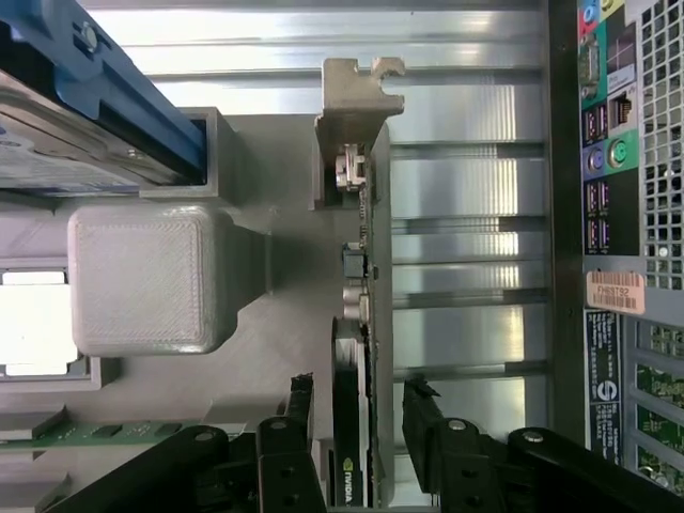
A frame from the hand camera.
how far the surface at (490, 299) from the surface at (534, 325)
I need it in centimeters. No need to be exact. Digits only.
3
Between the surface at (480, 375) and the surface at (492, 137), what's the distance in centimeters? No need to be exact. Digits only.
13
please estimate depth for the surface at (491, 486)
I need it in centimeters. No need to be exact. Digits only.
8
